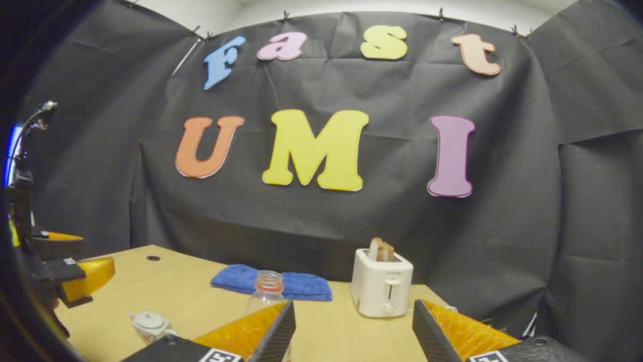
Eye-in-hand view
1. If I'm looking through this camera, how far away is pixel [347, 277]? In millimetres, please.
764 millimetres
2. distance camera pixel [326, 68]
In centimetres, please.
91.3 centimetres
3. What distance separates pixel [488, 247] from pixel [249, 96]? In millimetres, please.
1155 millimetres
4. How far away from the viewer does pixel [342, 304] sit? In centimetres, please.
58.2 centimetres
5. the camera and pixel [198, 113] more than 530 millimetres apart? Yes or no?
Yes
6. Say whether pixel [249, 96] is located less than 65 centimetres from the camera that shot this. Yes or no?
No
